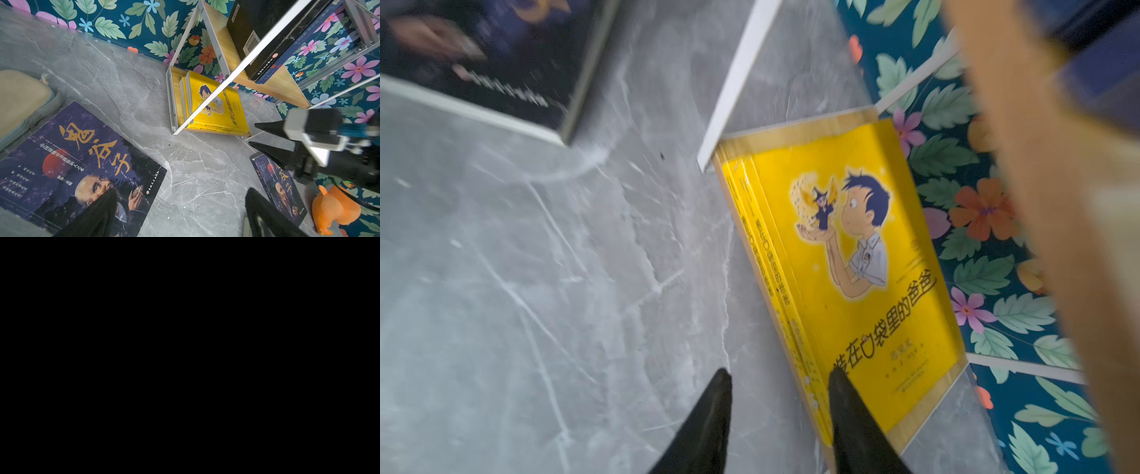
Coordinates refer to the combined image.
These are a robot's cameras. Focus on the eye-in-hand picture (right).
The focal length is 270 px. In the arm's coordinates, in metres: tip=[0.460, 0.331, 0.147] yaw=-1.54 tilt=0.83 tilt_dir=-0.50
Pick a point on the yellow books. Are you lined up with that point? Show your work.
Yellow books: at (854, 266)
Where the gripper would land if lowered vertically: (773, 381)
Error right in the image ≈ 0.106 m
Error up in the image ≈ 0.047 m
Image right, in the arm's axes = (cos(yaw), sin(yaw)) = (cos(-1.54), sin(-1.54)) = (0.031, -1.000)
Image up, in the arm's axes = (-sin(yaw), cos(yaw)) = (1.000, 0.031)
Move = error right × image right + error up × image up = 0.106 × (0.031, -1.000) + 0.047 × (1.000, 0.031) = (0.050, -0.105) m
Goal = tip + move = (0.460, 0.331) + (0.050, -0.105) = (0.510, 0.226) m
Length of the move = √(0.050² + (-0.105)²) = 0.116 m
Lined up (within 0.02 m)? 0.116 ≥ 0.02, so no
